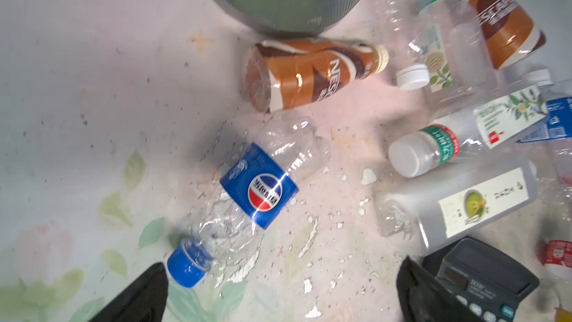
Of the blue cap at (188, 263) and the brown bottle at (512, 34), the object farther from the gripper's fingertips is the brown bottle.
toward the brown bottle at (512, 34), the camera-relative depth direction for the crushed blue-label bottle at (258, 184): farther
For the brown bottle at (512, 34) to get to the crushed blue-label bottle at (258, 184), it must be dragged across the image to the left.
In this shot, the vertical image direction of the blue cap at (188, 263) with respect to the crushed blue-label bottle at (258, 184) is down.
